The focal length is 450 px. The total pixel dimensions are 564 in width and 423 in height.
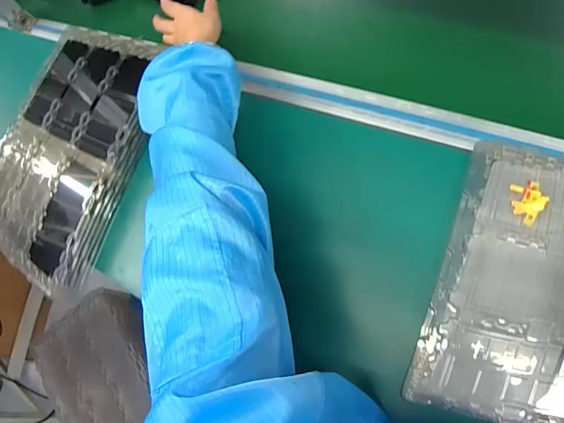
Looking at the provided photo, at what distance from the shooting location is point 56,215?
1104 mm

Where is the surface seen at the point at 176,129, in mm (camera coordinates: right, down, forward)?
(-99, -73, 408)

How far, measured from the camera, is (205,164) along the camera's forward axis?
1.278 ft

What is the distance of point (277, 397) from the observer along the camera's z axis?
259 mm

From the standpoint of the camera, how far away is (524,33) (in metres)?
0.86

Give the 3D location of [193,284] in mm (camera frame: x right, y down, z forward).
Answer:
(-65, 54, 325)

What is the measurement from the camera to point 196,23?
0.53 meters

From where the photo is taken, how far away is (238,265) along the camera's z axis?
1.105 feet

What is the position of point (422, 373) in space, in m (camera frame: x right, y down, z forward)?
(0.124, 0.158, 0.394)

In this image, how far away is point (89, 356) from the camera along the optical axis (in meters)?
0.82

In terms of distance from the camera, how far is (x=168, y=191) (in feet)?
1.23

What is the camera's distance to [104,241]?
58.5 cm
